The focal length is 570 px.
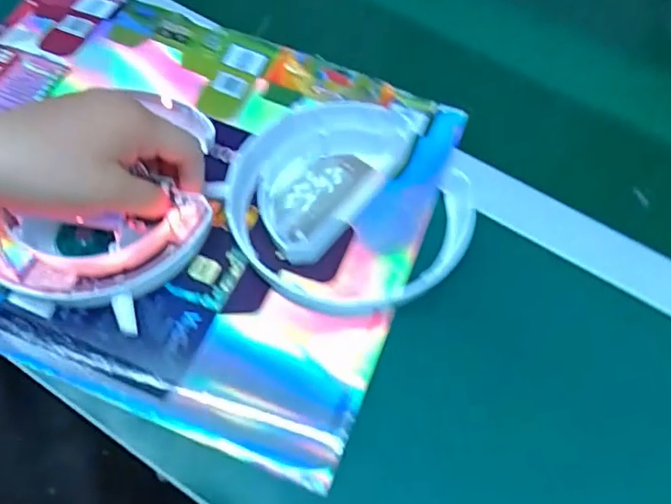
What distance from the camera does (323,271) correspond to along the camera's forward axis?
0.371 metres

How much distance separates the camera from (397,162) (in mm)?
405

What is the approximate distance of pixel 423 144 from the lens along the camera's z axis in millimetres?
420

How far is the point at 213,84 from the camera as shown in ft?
1.429

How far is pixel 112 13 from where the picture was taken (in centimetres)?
45.9

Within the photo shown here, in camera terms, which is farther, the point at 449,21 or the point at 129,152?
the point at 449,21

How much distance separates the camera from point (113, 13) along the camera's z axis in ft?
1.497

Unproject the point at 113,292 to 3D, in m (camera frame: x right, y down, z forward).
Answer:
(-0.127, 0.023, 0.328)

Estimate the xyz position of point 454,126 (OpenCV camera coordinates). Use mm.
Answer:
(90, -95, 424)

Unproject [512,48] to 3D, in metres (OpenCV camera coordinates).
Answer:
(0.236, -0.271, 0.742)

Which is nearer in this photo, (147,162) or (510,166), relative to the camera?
(147,162)

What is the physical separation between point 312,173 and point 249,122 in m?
0.073

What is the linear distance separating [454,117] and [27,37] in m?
0.344

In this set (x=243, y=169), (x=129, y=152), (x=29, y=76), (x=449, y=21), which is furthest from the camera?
(x=449, y=21)

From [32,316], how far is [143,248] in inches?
3.13

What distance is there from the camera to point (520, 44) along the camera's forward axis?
73.8 cm

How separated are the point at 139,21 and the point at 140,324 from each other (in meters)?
0.263

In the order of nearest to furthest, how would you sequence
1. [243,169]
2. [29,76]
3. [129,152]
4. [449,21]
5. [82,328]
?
[129,152]
[82,328]
[243,169]
[29,76]
[449,21]

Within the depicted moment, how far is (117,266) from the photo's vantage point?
1.132 ft

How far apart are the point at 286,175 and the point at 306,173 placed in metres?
0.014

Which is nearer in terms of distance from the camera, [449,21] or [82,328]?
[82,328]

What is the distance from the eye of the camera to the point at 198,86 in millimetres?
442

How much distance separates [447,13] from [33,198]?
0.532m
